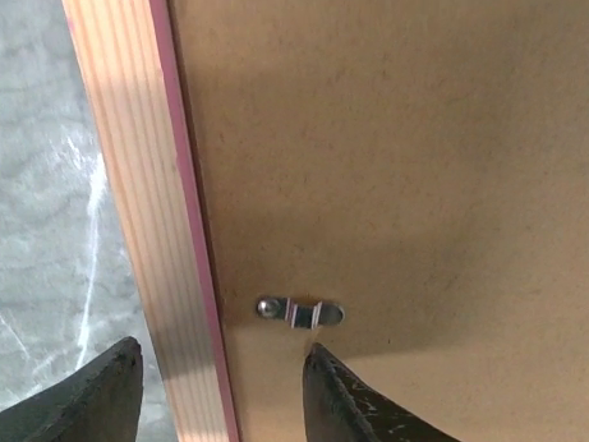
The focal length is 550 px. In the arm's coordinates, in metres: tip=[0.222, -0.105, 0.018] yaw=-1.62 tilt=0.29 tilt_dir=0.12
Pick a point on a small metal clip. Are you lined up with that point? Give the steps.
Small metal clip: at (299, 313)
Spot straight below the gripper: (224, 339)
Gap right in the image ≈ 0.021 m
Gap up in the image ≈ 0.008 m
Image right, in the arm's axes = (cos(yaw), sin(yaw)) = (cos(-1.62), sin(-1.62)) = (-0.049, -0.999)
Image up, in the arm's axes = (-sin(yaw), cos(yaw)) = (0.999, -0.049)
Move = gap right × image right + gap up × image up = 0.021 × (-0.049, -0.999) + 0.008 × (0.999, -0.049) = (0.007, -0.021) m
Target = tip + move = (0.222, -0.105) + (0.007, -0.021) = (0.229, -0.126) m
Distance to move = √(0.007² + (-0.021)²) = 0.022 m
Lined up (within 0.02 m)? 0.022 ≥ 0.02, so no
